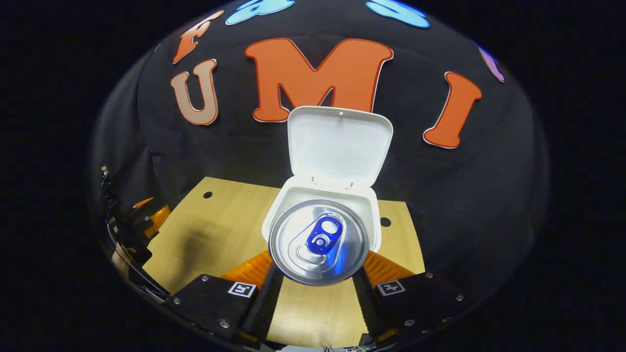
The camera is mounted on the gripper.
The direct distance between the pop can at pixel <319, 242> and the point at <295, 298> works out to thirty-seven centimetres.
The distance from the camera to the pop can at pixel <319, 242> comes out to nine centimetres.
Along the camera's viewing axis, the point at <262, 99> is twenty-eight centimetres out.
